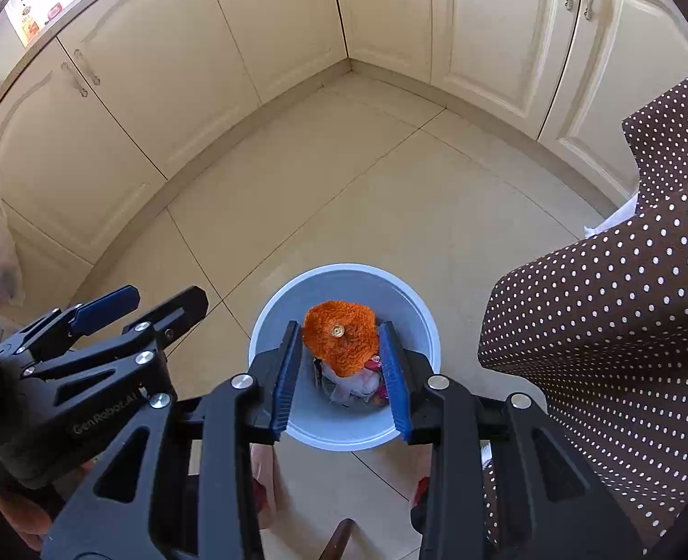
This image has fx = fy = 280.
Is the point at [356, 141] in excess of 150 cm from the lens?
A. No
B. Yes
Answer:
A. No
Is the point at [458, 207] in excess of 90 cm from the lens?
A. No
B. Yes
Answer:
A. No
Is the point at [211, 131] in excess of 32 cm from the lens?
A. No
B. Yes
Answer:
B. Yes
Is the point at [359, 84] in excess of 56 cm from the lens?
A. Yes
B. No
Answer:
A. Yes
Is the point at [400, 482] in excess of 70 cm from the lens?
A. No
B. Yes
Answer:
A. No
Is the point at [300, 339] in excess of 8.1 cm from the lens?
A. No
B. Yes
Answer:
B. Yes
